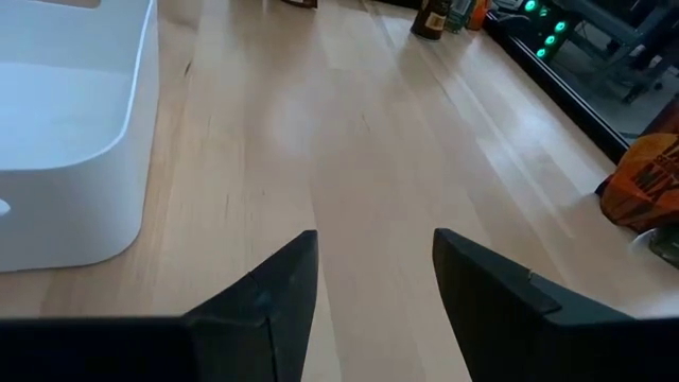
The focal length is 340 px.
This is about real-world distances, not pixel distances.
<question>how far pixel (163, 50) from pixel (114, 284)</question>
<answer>around 24.2 cm</answer>
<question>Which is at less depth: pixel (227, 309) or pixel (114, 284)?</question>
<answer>pixel (227, 309)</answer>
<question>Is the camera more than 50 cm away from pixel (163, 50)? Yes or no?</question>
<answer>no</answer>
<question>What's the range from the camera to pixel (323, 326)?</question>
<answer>around 19.1 cm</answer>
